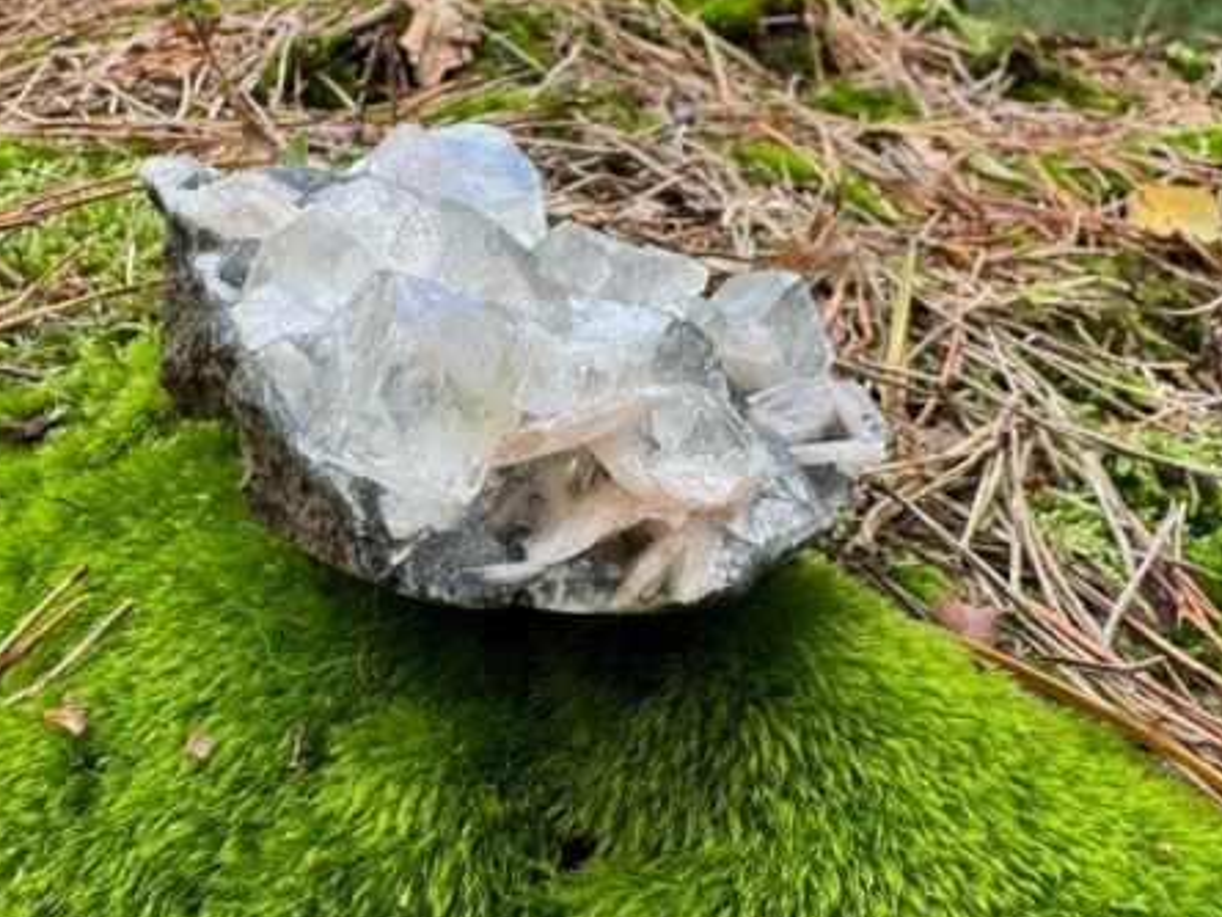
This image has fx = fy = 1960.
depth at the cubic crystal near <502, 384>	22.7 cm.
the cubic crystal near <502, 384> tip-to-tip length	8.6 cm.
